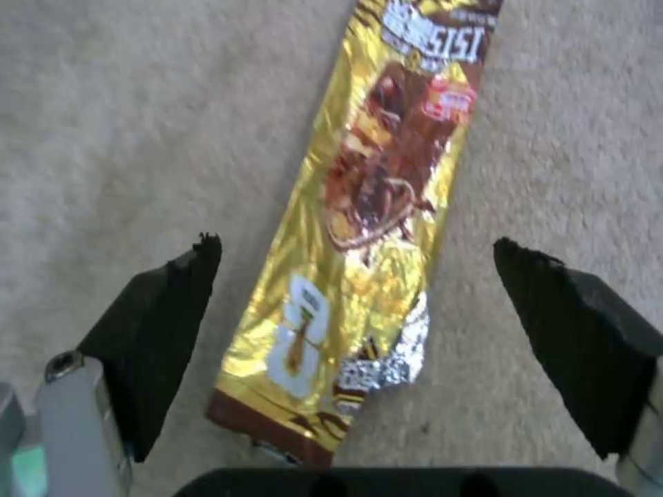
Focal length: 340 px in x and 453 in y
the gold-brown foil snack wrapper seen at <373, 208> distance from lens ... 6 inches.
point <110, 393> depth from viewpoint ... 3 inches.
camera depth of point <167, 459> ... 5 inches.
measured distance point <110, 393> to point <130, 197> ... 4 inches.
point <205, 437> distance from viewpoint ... 5 inches.
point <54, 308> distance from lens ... 5 inches.
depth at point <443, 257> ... 7 inches.
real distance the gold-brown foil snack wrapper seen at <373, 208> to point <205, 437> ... 4 inches.
